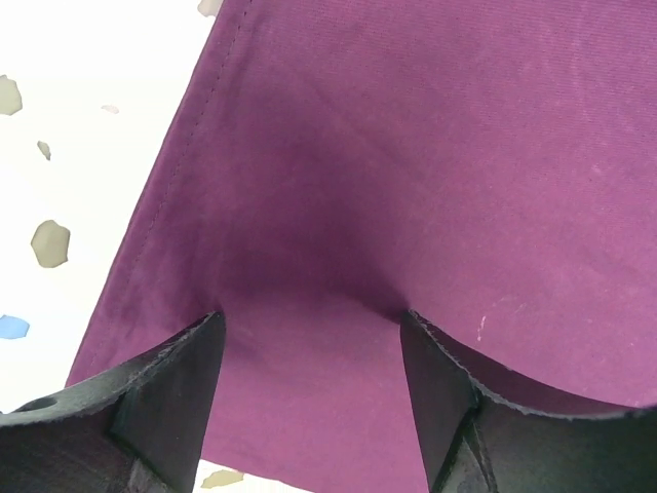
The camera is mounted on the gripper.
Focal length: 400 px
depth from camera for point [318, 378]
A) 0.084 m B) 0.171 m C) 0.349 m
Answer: B) 0.171 m
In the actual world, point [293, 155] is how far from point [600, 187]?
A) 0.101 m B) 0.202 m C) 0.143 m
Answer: A) 0.101 m
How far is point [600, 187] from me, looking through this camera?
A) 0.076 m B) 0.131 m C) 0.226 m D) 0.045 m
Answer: B) 0.131 m
